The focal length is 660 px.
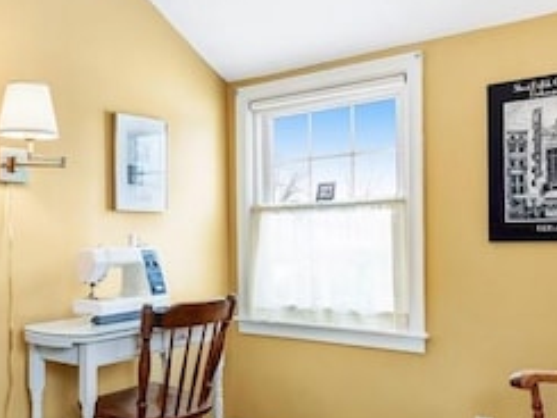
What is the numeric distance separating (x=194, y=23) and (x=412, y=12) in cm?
102

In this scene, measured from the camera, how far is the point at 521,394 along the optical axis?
273 centimetres

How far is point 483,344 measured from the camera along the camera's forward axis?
282 cm

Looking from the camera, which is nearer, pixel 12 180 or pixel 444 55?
pixel 12 180

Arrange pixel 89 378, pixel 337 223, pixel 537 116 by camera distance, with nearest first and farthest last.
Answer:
pixel 89 378 → pixel 537 116 → pixel 337 223

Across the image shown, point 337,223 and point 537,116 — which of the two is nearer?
point 537,116

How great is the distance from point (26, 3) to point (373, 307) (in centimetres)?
198

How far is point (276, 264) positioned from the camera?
134 inches

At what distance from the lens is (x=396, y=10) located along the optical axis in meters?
2.90

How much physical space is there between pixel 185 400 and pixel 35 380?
0.58 m

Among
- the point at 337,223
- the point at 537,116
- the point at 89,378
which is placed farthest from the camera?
the point at 337,223

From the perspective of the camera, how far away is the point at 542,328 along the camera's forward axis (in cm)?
269

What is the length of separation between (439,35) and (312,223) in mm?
1023

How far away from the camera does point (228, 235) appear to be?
3.57 meters

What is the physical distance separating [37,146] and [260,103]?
1289 millimetres

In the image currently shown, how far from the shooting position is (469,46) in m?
2.90

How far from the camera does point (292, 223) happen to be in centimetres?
336

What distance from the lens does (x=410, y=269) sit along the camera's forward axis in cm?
300

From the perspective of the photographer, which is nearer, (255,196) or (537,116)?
(537,116)

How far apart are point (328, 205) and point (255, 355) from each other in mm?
897

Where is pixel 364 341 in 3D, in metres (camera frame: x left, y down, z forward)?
(-0.39, 0.62, 3.11)

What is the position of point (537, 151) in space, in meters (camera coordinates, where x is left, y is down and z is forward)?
(-0.99, -0.22, 2.71)

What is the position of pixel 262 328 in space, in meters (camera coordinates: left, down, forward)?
(0.10, 0.62, 3.45)
